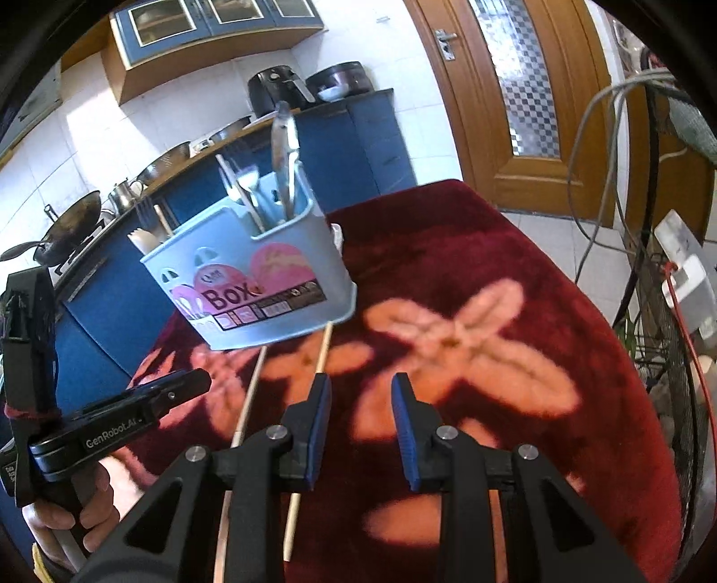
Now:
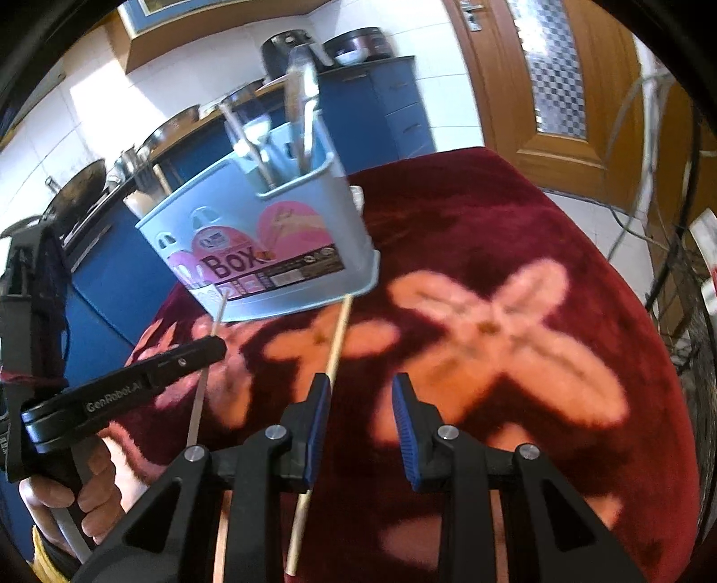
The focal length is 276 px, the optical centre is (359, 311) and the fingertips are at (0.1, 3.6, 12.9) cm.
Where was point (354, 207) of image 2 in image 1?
[334, 246]
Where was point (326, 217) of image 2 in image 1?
[309, 256]
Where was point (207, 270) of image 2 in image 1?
[206, 302]
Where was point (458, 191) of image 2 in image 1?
[428, 225]
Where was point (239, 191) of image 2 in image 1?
[235, 234]
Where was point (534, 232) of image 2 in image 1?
[496, 257]
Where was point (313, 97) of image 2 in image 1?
[295, 149]
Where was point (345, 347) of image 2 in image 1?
[328, 366]
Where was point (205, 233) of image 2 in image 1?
[205, 270]
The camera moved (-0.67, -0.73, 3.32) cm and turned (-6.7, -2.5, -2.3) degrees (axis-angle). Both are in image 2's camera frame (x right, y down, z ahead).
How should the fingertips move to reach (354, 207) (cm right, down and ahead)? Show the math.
Match in image 1: (334, 246)
Lens distortion: small
With the camera's turn undone = (334, 246) rotated by (6.7, 2.5, 2.3) degrees = (349, 210)
Parallax in x = 349 - 354 = -5 px, too small to triangulate
Depth by eye ≈ 21.4 cm
Right of the camera ≈ -0.4 cm
Down from the camera ≈ -8.5 cm
From the fingertips = (right, down, depth) - fingertips = (-0.4, -8.5, 21.4) - (0.1, 3.6, 12.9) = (-0.5, -12.1, 8.5) cm
Between the fingers? no
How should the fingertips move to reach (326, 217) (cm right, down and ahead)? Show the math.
Match in image 1: (309, 256)
Lens distortion: small
With the camera's turn undone = (309, 256) rotated by (6.7, 2.5, 2.3) degrees = (323, 220)
Parallax in x = 323 - 326 = -3 px, too small to triangulate
Depth by eye ≈ 18.0 cm
Right of the camera ≈ -2.3 cm
Down from the camera ≈ -6.4 cm
From the fingertips = (right, down, depth) - fingertips = (-2.3, -6.4, 18.0) - (0.1, 3.6, 12.9) = (-2.4, -10.0, 5.1) cm
Between the fingers? no
